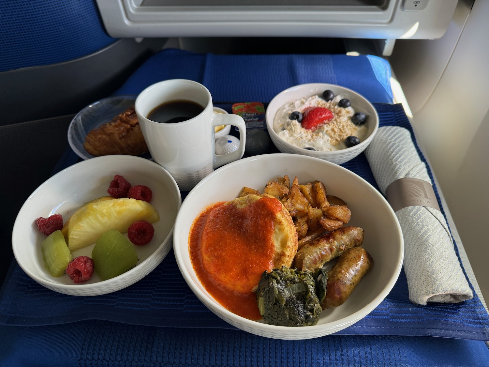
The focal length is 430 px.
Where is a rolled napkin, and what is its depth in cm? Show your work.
Position in the image: (417, 220)
Endpoints: (384, 126), (447, 302)
Size in the image = sqrt((447 - 384)^2 + (302 - 126)^2) = 187 px
Physical size: about 15.8 cm
Depth = focal length * physical size / size in the image = 430 * 15.8 / 187 = 36.3 cm
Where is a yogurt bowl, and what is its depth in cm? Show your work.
Position in the image: (313, 99)
Endpoints: (265, 116), (377, 127)
Size in the image = sqrt((377 - 265)^2 + (127 - 116)^2) = 113 px
Physical size: about 12.0 cm
Depth = focal length * physical size / size in the image = 430 * 12.0 / 113 = 45.7 cm
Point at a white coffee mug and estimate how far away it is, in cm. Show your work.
Position in the image: (185, 135)
Endpoints: (152, 85), (213, 169)
Size in the image = sqrt((213 - 152)^2 + (169 - 85)^2) = 104 px
Physical size: about 9.1 cm
Depth = focal length * physical size / size in the image = 430 * 9.1 / 104 = 37.6 cm
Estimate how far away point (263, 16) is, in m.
0.533
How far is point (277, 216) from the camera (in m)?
0.320
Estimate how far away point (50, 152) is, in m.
0.555
